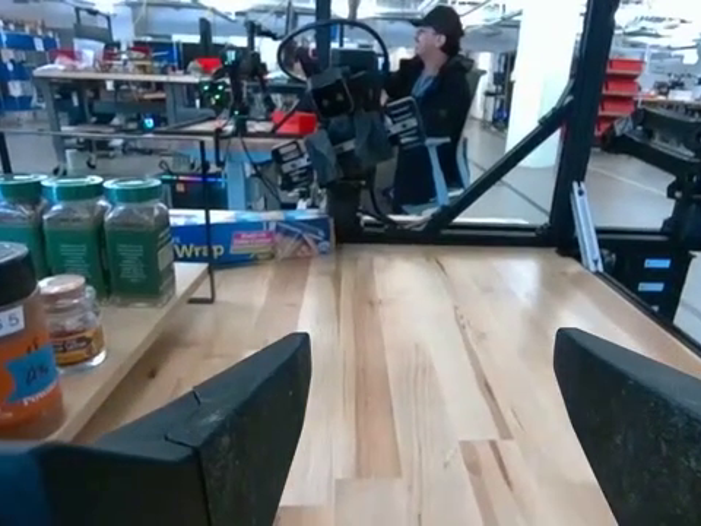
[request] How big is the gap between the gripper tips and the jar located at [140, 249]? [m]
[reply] The separation between the fingertips and the jar located at [140, 249] measures 0.365 m.
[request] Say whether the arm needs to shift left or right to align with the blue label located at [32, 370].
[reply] Compared with the jaws, the blue label located at [32, 370] is off to the left.
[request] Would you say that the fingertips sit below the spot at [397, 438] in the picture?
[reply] No.
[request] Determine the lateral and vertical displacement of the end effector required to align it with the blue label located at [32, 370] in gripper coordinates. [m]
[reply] Aligning the claw with the blue label located at [32, 370] in gripper coordinates takes 0.203 m to the left and 0.082 m down.
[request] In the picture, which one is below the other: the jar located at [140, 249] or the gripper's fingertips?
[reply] In the picture, the gripper's fingertips are below the jar located at [140, 249].
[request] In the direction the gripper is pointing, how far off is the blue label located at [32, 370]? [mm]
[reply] The axial distance from the jaws to the blue label located at [32, 370] is 120 mm.
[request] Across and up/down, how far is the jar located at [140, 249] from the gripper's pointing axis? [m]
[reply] Aligning the claw with the jar located at [140, 249] in the tool frame takes 0.223 m to the left and 0.066 m down.
